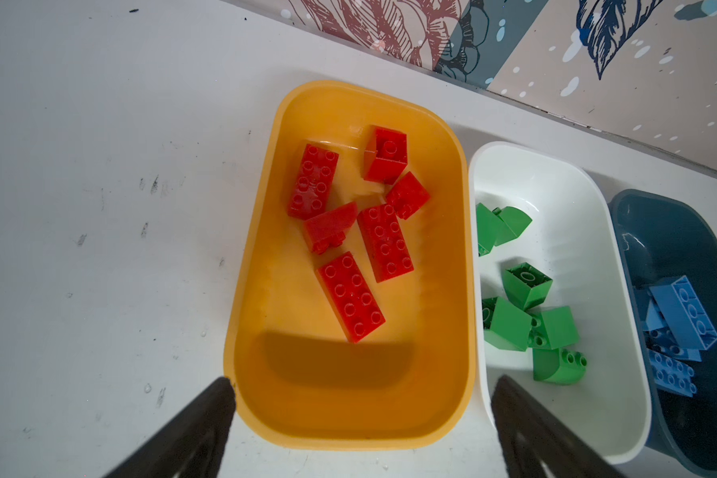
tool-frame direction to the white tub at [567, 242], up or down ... down
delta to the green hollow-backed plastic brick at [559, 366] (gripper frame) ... right by 184 mm, down by 124 mm, forward by 107 mm
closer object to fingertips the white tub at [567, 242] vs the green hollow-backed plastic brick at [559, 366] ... the green hollow-backed plastic brick
